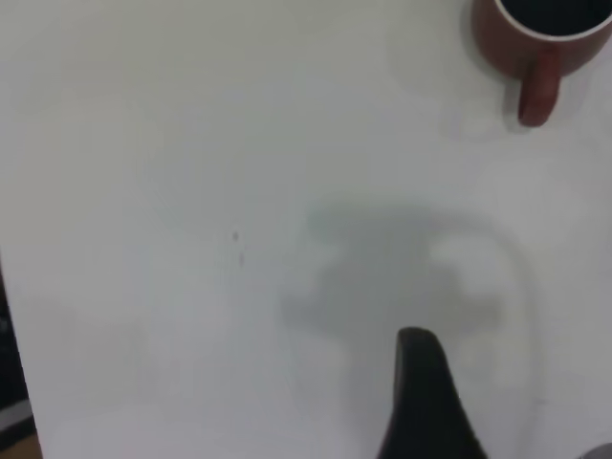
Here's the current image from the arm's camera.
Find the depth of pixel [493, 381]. About 445mm
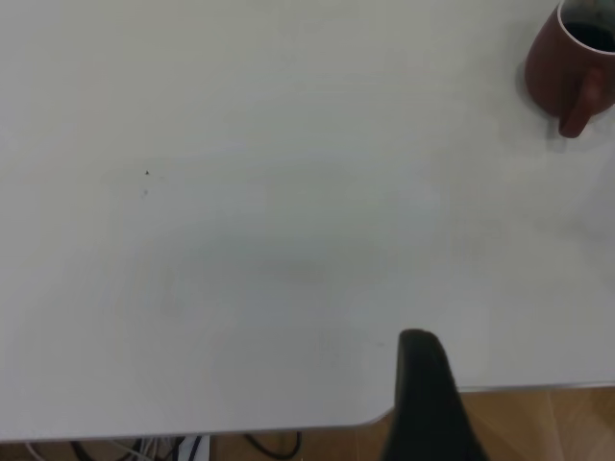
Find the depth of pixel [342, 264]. About 509mm
